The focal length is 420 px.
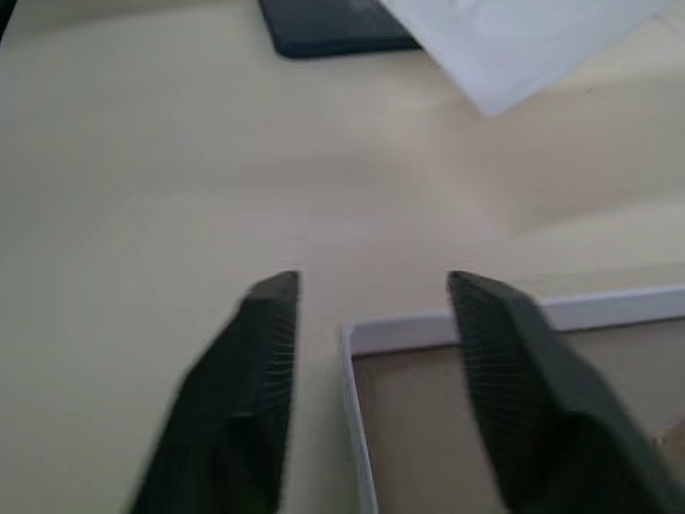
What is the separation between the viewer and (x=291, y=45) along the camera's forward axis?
0.783 ft

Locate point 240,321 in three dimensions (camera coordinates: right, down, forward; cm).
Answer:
(-1.7, 1.2, 7.4)

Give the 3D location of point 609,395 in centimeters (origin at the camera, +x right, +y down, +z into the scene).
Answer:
(4.0, 2.1, 6.2)

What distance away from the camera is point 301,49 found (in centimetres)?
24.0

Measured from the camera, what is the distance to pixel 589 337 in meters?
0.15

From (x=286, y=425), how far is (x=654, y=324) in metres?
0.15

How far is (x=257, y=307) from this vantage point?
0.08 m

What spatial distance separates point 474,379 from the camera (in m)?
0.08

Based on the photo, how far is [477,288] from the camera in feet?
0.28

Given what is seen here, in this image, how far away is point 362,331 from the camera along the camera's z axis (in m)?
0.13

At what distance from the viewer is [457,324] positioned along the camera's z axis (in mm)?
95

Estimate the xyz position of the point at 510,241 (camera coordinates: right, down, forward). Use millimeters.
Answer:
(71, -6, 173)

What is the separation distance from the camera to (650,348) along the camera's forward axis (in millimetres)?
149
